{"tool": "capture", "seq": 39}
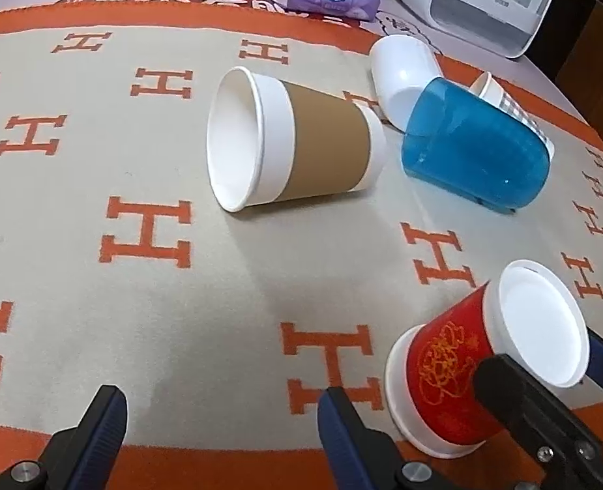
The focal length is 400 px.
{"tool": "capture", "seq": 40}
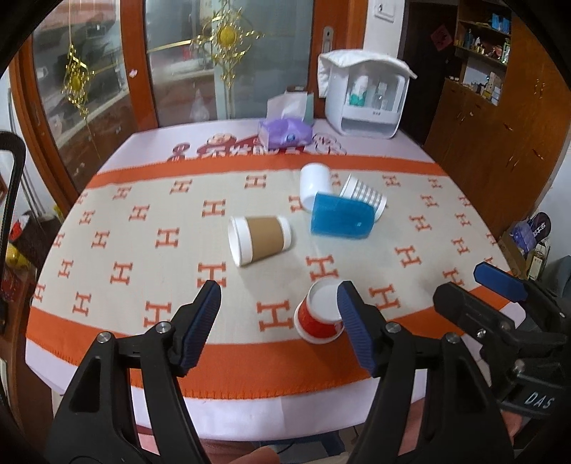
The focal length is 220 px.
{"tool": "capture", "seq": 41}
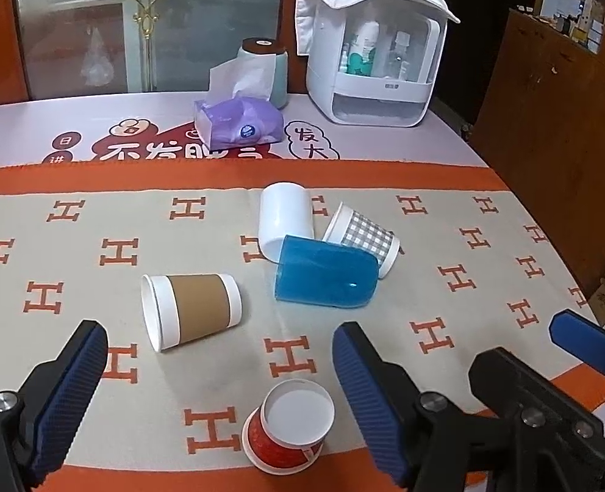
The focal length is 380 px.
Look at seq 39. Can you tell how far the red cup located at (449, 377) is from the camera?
About 0.149 metres.
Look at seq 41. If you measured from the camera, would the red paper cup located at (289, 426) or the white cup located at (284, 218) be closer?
The red paper cup.
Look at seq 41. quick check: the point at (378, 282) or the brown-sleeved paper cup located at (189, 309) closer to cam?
The brown-sleeved paper cup located at (189, 309).
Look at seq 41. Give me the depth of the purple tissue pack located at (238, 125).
About 0.605 metres.
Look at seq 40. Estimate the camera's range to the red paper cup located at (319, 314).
About 0.223 metres.
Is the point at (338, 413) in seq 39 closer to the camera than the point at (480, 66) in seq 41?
Yes.
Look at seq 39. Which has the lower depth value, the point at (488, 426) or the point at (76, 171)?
The point at (488, 426).
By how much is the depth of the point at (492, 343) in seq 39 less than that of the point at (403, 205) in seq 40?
0.336 metres.
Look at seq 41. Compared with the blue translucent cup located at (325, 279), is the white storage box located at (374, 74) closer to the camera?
No.
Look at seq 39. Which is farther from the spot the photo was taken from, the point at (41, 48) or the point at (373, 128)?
The point at (41, 48).
